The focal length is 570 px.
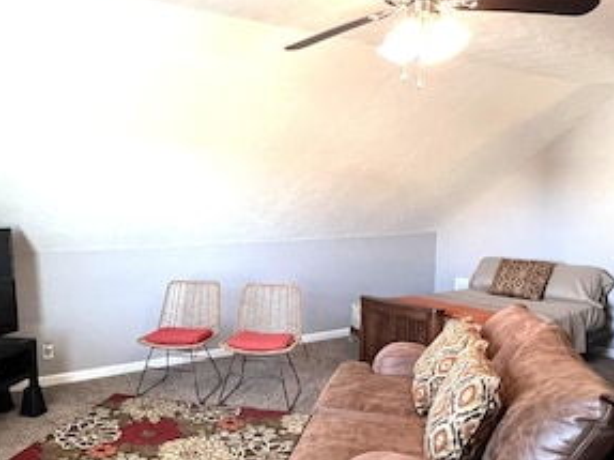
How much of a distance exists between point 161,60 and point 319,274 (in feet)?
9.75

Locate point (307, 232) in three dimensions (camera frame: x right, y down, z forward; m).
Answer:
(-0.05, 0.04, 5.41)

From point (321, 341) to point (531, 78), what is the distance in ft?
9.59

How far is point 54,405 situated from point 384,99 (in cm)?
320

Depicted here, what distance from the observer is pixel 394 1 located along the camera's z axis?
97.0 inches

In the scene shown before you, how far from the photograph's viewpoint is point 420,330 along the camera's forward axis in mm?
4554

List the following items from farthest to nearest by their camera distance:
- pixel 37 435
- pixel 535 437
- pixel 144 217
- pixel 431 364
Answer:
pixel 144 217 → pixel 37 435 → pixel 431 364 → pixel 535 437

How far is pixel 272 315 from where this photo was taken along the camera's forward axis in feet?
15.1

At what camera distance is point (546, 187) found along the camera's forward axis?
6.08 m

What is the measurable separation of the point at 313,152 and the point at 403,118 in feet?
2.47

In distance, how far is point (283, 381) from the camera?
437cm

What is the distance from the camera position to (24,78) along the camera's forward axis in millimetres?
2904

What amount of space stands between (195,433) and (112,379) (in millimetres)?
1283

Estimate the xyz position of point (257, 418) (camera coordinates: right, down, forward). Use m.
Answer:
(-0.34, 1.23, 3.56)

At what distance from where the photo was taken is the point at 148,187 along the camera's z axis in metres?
3.98

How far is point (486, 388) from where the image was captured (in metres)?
1.88

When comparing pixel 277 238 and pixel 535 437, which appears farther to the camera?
pixel 277 238

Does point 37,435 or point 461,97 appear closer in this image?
point 37,435

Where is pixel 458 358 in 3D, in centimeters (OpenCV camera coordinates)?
(59, 53, 235)

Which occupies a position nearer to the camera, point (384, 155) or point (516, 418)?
point (516, 418)

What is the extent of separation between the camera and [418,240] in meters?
6.52

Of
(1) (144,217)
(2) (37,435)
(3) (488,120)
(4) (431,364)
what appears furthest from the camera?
(3) (488,120)

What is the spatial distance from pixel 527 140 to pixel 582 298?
5.14ft
